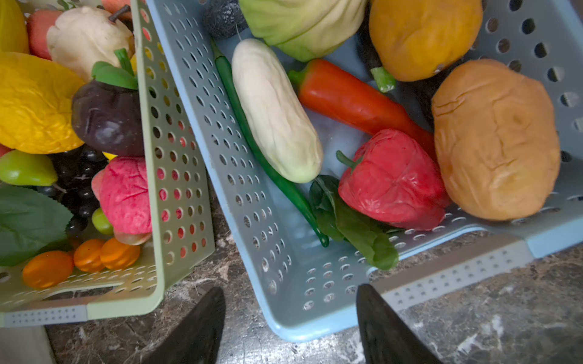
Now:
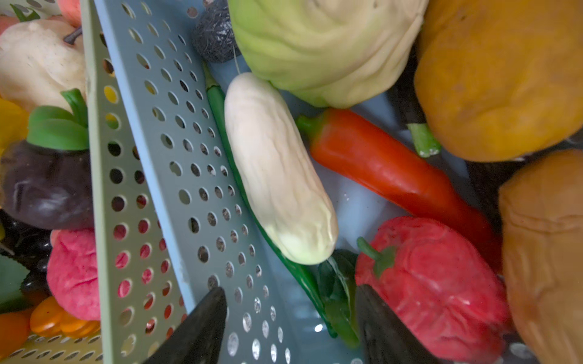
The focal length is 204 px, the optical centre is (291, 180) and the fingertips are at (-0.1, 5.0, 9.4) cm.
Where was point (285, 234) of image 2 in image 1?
[282, 152]
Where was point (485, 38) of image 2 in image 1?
out of view
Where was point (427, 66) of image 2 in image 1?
[373, 15]
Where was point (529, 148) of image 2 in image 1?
[440, 59]
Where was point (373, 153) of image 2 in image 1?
[344, 90]
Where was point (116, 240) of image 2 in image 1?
[156, 158]
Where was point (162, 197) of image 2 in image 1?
[195, 116]
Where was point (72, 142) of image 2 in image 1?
[125, 82]
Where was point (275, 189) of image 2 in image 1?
[273, 116]
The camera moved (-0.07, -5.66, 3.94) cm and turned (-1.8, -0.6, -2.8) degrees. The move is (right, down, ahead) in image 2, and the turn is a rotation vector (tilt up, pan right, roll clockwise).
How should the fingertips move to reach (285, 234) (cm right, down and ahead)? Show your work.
Match in image 1: (282, 152)
Lens distortion: small
With the camera's turn undone = (282, 152) rotated by (1.8, 0.6, 2.8) degrees = (286, 145)
Shift in y = 145 - 234 = -89 px
Pixels from centre = 145 - 180 = -35 px
Depth = (focal length * move down - pixels from centre * move ahead) / shift = (204 * (-5.66) - (-35) * 3.94) / (-89) = (-1154.64 - (-137.9)) / (-89) = -1016.74 / (-89) = 11.4 cm
Right of the camera ~ -0.3 cm
Down from the camera ~ 2.8 cm
Offset = (right, down, depth) - fingertips = (-0.3, 2.8, 11.4) - (-0.1, 5.0, 9.4) = (-0.2, -2.2, 2.0) cm
Between the fingers? no
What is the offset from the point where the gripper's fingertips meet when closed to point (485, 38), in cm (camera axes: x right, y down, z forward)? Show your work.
Match in image 1: out of view, so can't triangulate
Depth by eye ~ 7.5 cm
Right of the camera ~ 7.2 cm
Down from the camera ~ -4.9 cm
Offset = (right, down, depth) - fingertips = (7.2, -4.9, 7.5) - (-0.1, 5.0, 9.4) = (7.3, -9.9, -1.9) cm
Between the fingers? no
